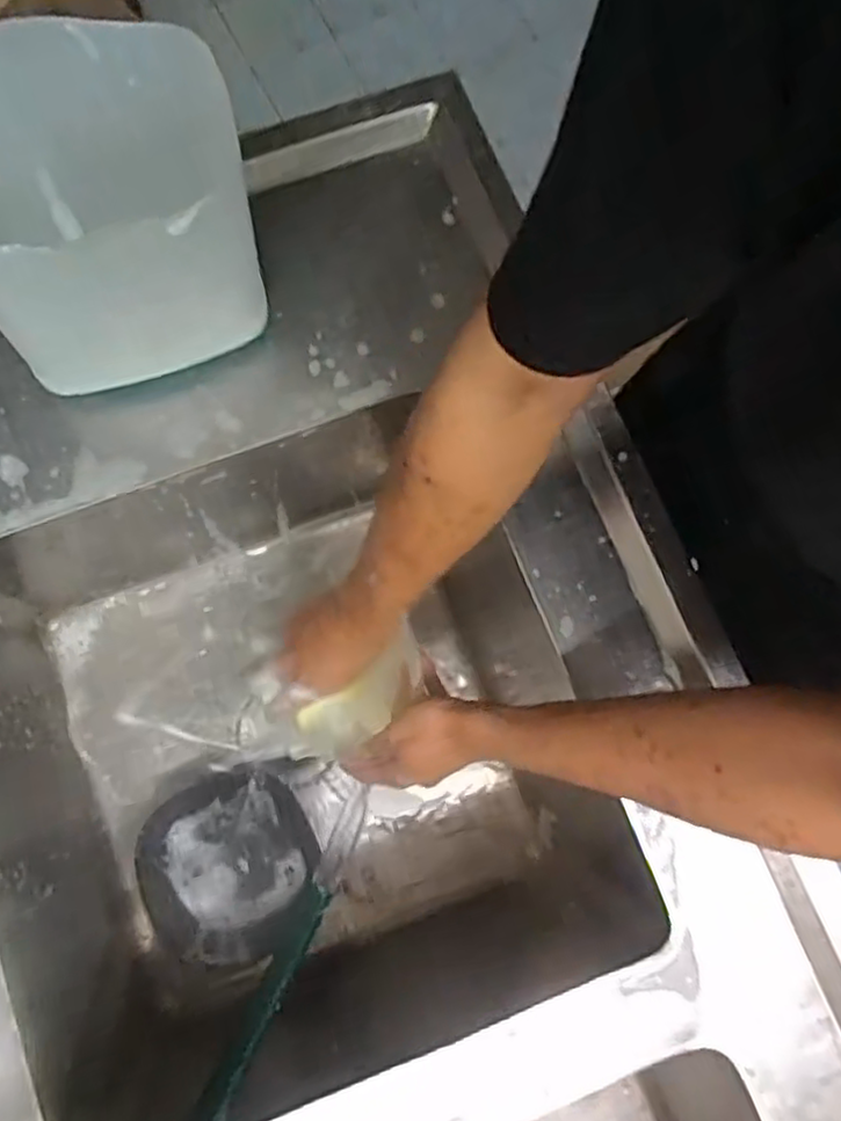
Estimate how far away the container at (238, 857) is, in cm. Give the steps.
Endpoints: (228, 770), (228, 969)
Actual size: about 21.0 cm
Size in pixels = 969 - 770 = 199 px
Focal length: about 760 px
Distance = focal length * actual size / size in pixels = 760 * 21.0 / 199 = 80.2 cm
